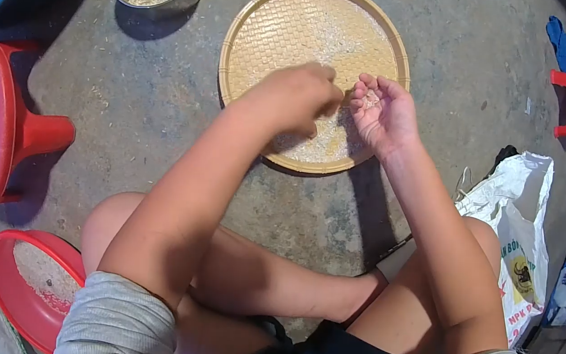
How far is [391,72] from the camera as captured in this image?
377mm

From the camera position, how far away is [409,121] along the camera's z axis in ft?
0.959

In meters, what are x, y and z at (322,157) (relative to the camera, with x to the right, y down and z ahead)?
(0.055, -0.027, 0.387)

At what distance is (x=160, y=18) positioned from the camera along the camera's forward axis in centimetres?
30.6

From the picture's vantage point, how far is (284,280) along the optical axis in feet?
1.186

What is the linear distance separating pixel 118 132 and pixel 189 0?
20.3 cm

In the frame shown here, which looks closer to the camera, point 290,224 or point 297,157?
point 297,157

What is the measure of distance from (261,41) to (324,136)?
15.6 centimetres

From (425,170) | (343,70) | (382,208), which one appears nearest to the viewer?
(425,170)

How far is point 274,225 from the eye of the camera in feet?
1.343

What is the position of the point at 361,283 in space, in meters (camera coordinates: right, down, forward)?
(0.125, 0.174, 0.417)

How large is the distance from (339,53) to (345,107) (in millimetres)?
79

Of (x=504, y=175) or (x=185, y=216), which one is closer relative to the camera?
(x=185, y=216)

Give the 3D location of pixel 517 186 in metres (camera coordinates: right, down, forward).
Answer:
(0.513, 0.028, 0.448)

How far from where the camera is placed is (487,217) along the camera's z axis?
0.432m

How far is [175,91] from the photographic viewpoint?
0.336m

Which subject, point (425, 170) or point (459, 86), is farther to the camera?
point (459, 86)

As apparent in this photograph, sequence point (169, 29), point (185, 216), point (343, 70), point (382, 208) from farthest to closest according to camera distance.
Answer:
point (382, 208), point (343, 70), point (169, 29), point (185, 216)

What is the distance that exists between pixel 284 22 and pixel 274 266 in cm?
32.7

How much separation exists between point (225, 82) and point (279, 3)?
0.441ft

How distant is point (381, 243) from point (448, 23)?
0.423 metres

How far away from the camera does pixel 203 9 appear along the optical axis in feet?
1.036

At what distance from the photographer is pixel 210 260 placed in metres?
0.300
